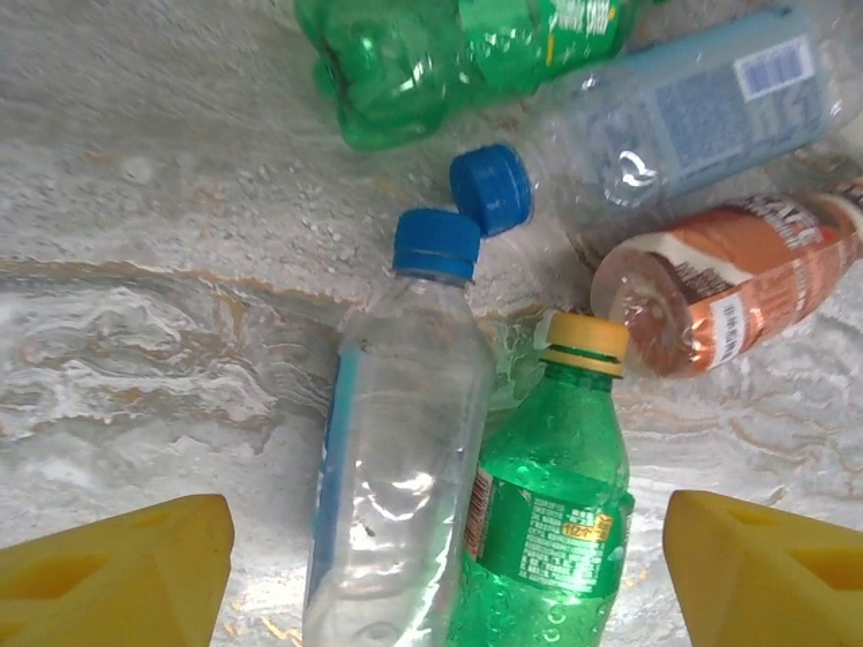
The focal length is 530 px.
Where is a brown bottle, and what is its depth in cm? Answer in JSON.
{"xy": [728, 283], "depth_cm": 18.3}
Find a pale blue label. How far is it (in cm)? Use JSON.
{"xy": [673, 116], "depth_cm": 18.3}
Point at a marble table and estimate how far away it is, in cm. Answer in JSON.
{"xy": [136, 271], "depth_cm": 19.7}
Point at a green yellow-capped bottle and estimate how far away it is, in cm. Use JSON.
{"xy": [553, 520], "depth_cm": 17.6}
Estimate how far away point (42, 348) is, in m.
0.190
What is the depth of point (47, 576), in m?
0.070
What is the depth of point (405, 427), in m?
0.172
